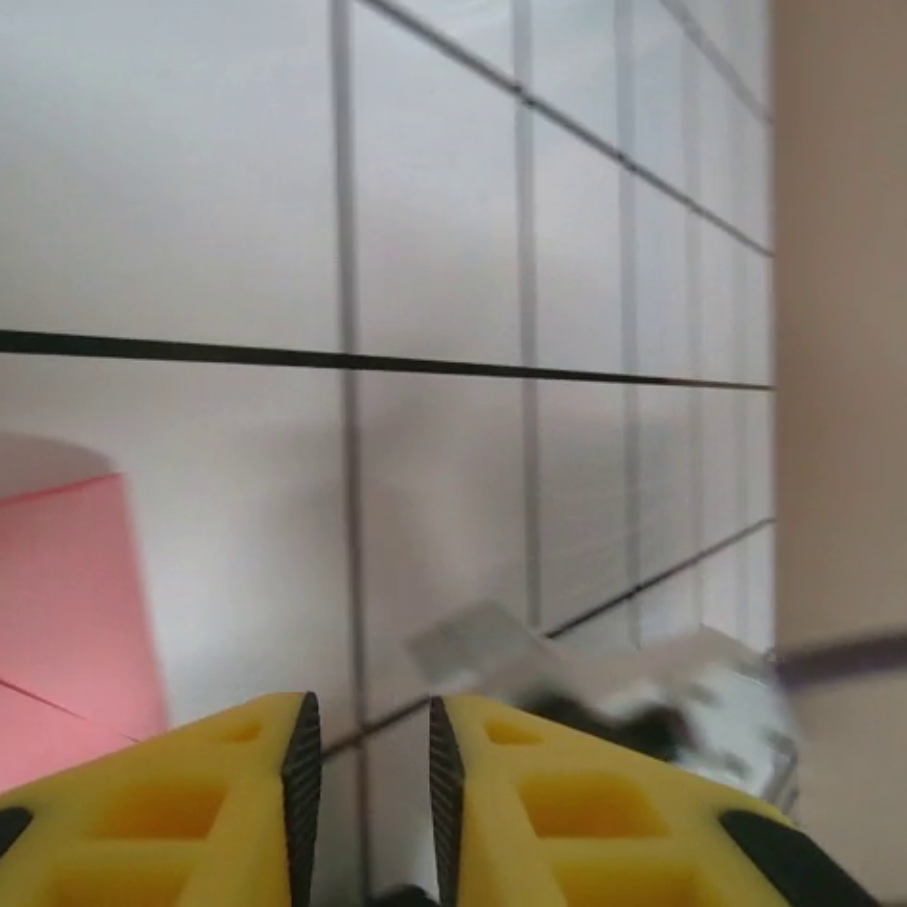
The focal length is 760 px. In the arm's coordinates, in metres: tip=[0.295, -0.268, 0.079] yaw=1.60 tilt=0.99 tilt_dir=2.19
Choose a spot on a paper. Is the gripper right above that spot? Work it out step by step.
Paper: pixel (20, 589)
Going straight down, the gripper lands at: (64, 643)
Gap right in the image ~ -0.009 m
Gap up in the image ~ 0.011 m
Image right, in the arm's axes = (cos(yaw), sin(yaw)) = (cos(1.60), sin(1.60)) = (-0.029, 1.000)
Image up, in the arm's axes = (-sin(yaw), cos(yaw)) = (-1.000, -0.029)
Move = gap right * image right + gap up * image up = -0.009 * (-0.029, 1.000) + 0.011 * (-1.000, -0.029) = (-0.011, -0.009) m
New position = tip + move = (0.295, -0.268) + (-0.011, -0.009) = (0.284, -0.277) m
Distance to move = sqrt((-0.011)**2 + (-0.009)**2) = 0.014 m
Lined up (within 0.02 m)? 0.014 < 0.02, so yes
